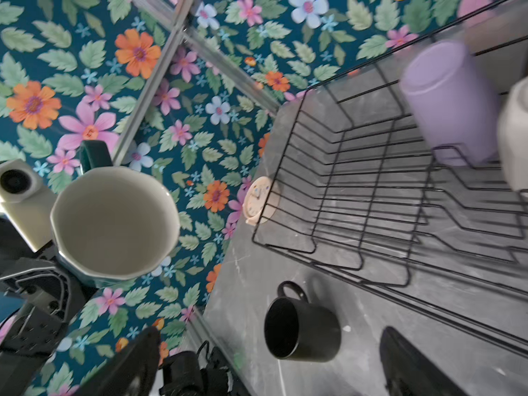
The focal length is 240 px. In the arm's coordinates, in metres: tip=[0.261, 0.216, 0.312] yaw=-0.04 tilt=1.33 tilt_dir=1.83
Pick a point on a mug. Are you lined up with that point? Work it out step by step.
Mug: pixel (113, 217)
Where the gripper would land if lowered vertically: (486, 387)
Offset right in the image ~ -0.112 m
Offset up in the image ~ 0.093 m
Image right, in the arm's axes = (cos(yaw), sin(yaw)) = (cos(-0.04), sin(-0.04)) = (0.999, -0.040)
Image up, in the arm's axes = (-sin(yaw), cos(yaw)) = (0.040, 0.999)
Move = offset right * image right + offset up * image up = -0.112 * (0.999, -0.040) + 0.093 * (0.040, 0.999) = (-0.108, 0.097) m
Target = tip + move = (0.261, 0.216) + (-0.108, 0.097) = (0.153, 0.313) m
Length of the move = sqrt((-0.108)**2 + 0.097**2) = 0.145 m
Lined up (within 0.02 m)? 0.145 >= 0.02, so no
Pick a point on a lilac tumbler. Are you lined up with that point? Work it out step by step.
Lilac tumbler: pixel (451, 95)
Where the gripper would land if lowered vertically: (486, 387)
Offset right in the image ~ 0.117 m (as if seen from straight overhead; perspective puts the point's pixel left of the landing spot)
Offset up in the image ~ 0.208 m
Image right, in the arm's axes = (cos(yaw), sin(yaw)) = (cos(-0.04), sin(-0.04)) = (0.999, -0.040)
Image up, in the arm's axes = (-sin(yaw), cos(yaw)) = (0.040, 0.999)
Move = offset right * image right + offset up * image up = 0.117 * (0.999, -0.040) + 0.208 * (0.040, 0.999) = (0.125, 0.203) m
Target = tip + move = (0.261, 0.216) + (0.125, 0.203) = (0.386, 0.419) m
Length of the move = sqrt(0.125**2 + 0.203**2) = 0.238 m
Lined up (within 0.02 m)? 0.238 >= 0.02, so no
